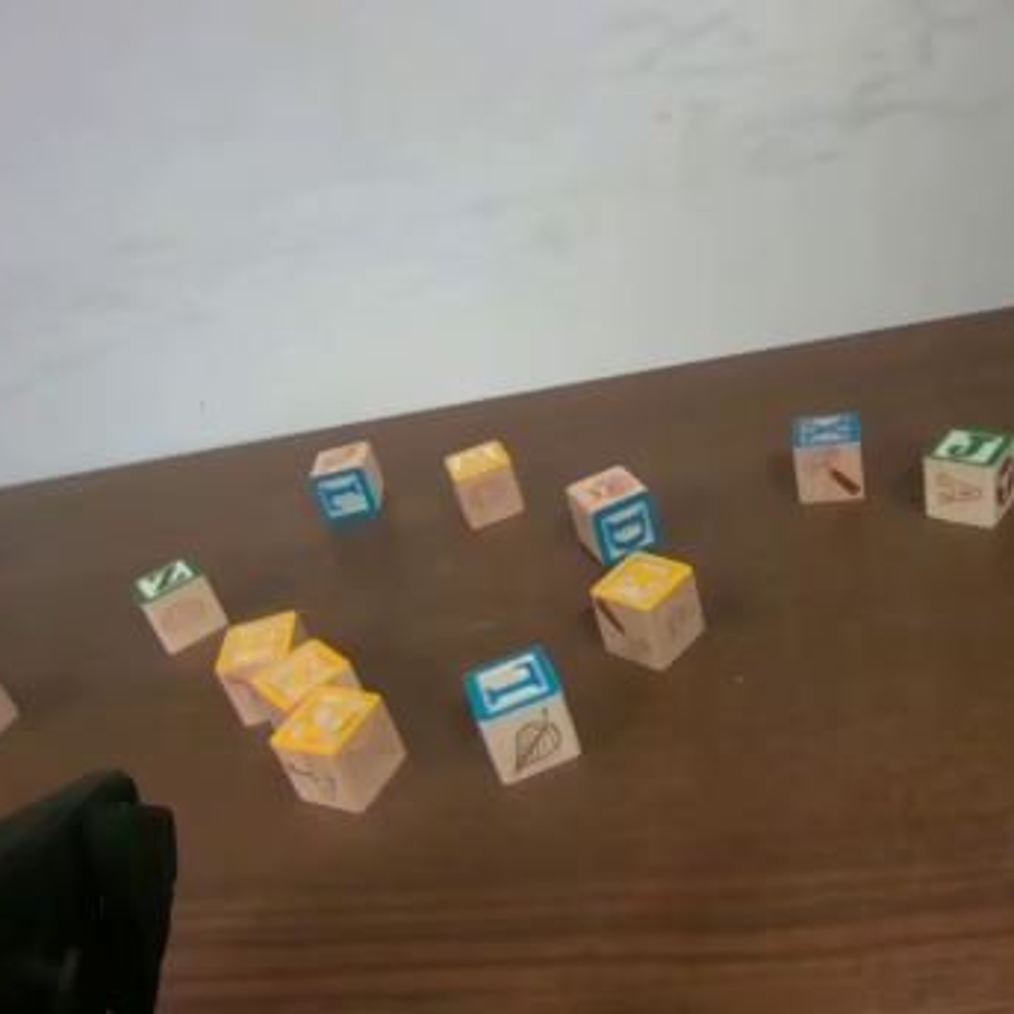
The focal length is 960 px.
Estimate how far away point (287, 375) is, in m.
0.646
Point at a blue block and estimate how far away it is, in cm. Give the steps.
Pixel: (523, 708)
Endpoints: (501, 658), (544, 771)
Size in the image = sqrt((544 - 501)^2 + (771 - 658)^2) = 121 px
Real size: about 4.2 cm
Distance from the camera = focal length * real size / size in the image = 960 * 4.2 / 121 = 33.3 cm
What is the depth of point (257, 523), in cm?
56.1
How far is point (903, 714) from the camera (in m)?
0.328
